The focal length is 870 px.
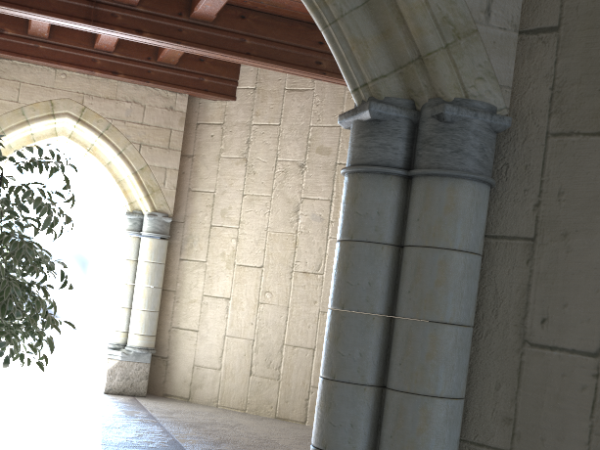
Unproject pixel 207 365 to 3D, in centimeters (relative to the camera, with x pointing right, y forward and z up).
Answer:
(-88, 819, -134)

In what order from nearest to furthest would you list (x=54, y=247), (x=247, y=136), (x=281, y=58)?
(x=281, y=58) < (x=247, y=136) < (x=54, y=247)

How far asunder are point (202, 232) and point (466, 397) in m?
5.78

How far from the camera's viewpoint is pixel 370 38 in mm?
2877

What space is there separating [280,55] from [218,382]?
122 inches

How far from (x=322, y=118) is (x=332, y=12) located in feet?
17.0

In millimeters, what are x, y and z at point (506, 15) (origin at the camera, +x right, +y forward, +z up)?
(664, 2864, 673)

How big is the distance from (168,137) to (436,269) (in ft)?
19.5

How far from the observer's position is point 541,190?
2.80 meters

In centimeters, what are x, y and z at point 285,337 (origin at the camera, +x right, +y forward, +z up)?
(-13, 788, -103)

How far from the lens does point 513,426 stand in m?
2.73

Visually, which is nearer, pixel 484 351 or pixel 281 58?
pixel 484 351

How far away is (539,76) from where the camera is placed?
2.87m

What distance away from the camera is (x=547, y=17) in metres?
2.89

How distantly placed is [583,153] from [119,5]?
4.74 meters

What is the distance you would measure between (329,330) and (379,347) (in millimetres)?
183

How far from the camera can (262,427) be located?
7.14 meters

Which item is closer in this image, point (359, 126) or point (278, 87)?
point (359, 126)

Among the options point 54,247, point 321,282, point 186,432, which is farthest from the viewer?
point 54,247

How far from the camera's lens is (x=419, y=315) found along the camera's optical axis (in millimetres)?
2725

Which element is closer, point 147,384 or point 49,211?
point 49,211

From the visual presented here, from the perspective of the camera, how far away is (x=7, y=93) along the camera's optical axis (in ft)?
25.9

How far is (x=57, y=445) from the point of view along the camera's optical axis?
17.3 feet
